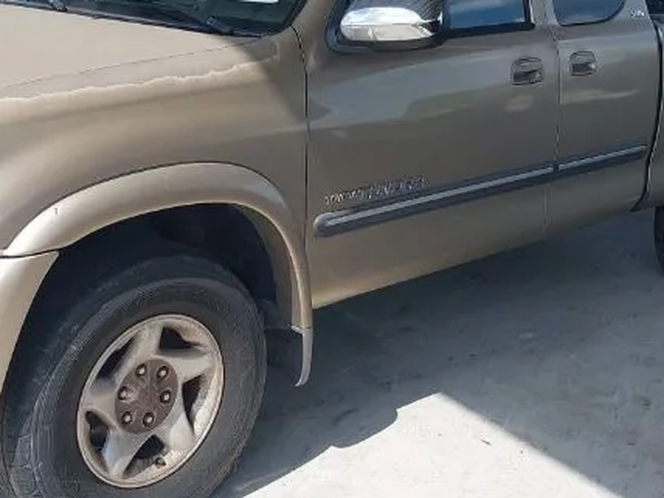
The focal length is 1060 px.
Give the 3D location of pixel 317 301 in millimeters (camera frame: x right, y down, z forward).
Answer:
(-48, 166, 3377)

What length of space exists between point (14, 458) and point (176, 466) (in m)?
0.53

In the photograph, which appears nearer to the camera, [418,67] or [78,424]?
[78,424]

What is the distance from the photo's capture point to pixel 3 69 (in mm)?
2720

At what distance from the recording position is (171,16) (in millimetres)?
3275

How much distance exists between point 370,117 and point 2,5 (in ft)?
4.86

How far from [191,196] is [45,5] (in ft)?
4.25

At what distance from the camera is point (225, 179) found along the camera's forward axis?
9.48 feet

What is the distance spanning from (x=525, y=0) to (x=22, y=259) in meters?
2.27

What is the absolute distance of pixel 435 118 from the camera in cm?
354

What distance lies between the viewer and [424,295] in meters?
5.13

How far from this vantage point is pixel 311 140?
10.4 feet

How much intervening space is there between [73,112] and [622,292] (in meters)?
3.50

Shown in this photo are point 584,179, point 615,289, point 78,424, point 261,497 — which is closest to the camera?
point 78,424

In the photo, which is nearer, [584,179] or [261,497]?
[261,497]

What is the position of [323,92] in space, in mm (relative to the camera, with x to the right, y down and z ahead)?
(-26, -474, 3183)

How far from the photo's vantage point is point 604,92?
13.9 feet

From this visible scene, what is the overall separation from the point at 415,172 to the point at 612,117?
3.88 ft

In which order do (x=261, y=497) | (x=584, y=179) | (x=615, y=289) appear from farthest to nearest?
(x=615, y=289), (x=584, y=179), (x=261, y=497)

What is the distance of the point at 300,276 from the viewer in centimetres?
320

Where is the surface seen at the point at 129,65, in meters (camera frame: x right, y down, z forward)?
(-0.55, -0.49, 2.81)

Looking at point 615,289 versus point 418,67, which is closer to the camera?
point 418,67

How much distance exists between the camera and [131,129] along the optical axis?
269 cm
